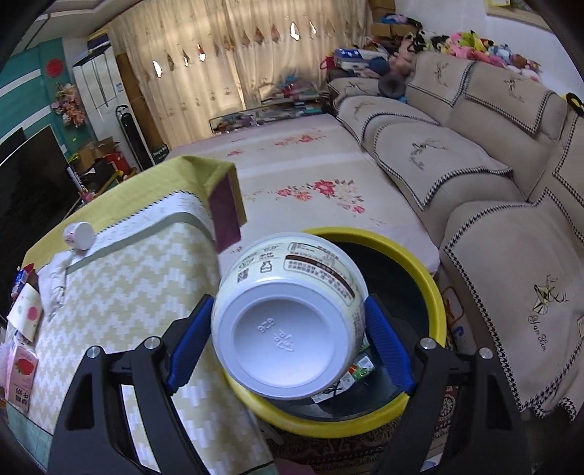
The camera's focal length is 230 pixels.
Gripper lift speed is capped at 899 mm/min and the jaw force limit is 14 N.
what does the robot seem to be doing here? Putting a white bottle into a bin.
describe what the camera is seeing A gripper holds a white bottle over a yellow-rimmed bin, with a cloth-covered table on the left, a beige sofa on the right and curtains at the back.
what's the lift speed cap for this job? The lift speed is capped at 899 mm/min.
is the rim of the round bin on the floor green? No, it's yellow.
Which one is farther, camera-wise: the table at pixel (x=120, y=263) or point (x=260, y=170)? The more distant is point (x=260, y=170).
